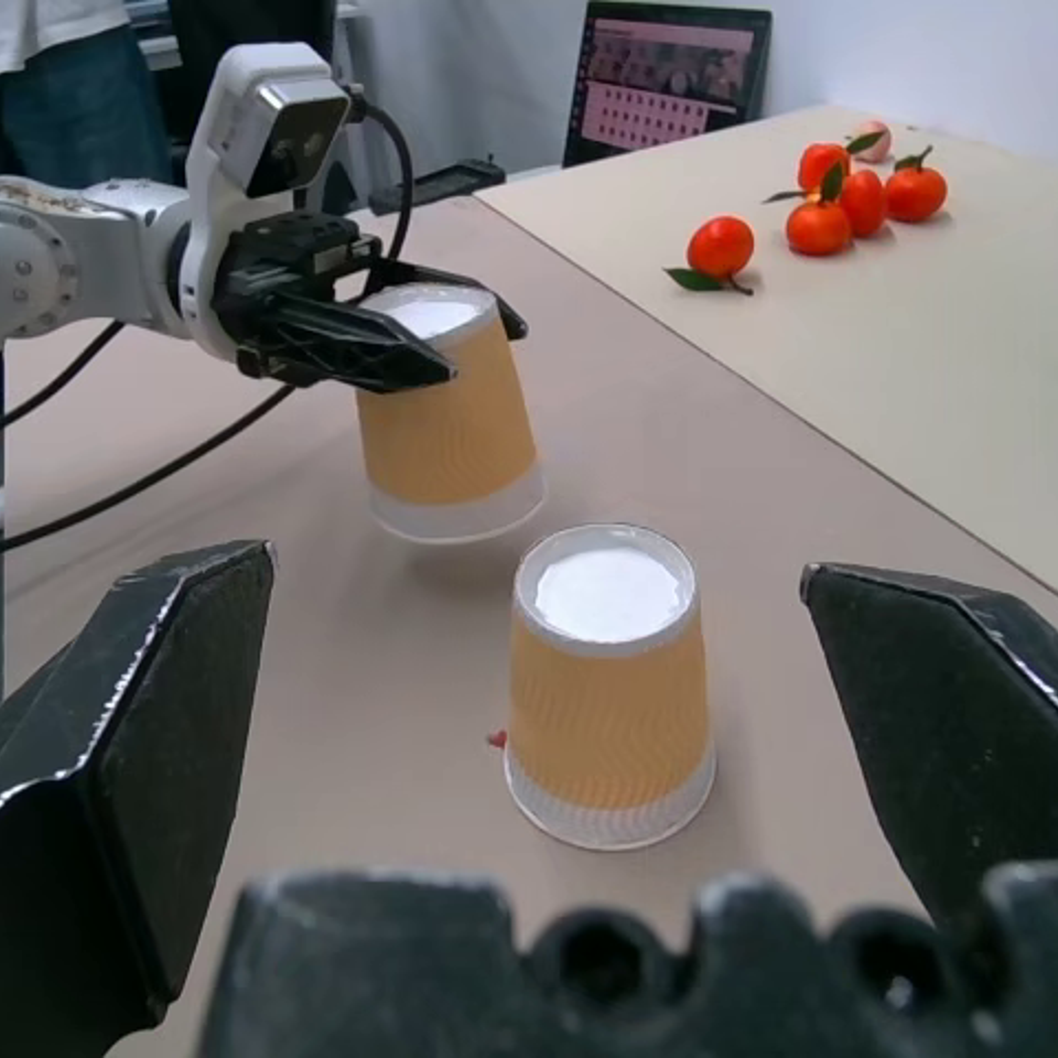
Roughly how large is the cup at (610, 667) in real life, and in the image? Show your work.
Physical span ≈ 10.1 cm
Opposite edges: (610, 525), (610, 849)
Apparent span = 849 - 525 = 324 px
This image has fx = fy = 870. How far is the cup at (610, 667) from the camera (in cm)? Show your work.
Depth = focal length × physical span / apparent span = 870 × 10.1 / 324 = 27.1 cm
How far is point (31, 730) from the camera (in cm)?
6.0
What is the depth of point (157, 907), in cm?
6.4
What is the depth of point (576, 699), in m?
0.249
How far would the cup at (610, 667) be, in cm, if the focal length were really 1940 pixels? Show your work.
Depth = focal length × physical span / apparent span = 1940 × 10.1 / 324 = 60.5 cm
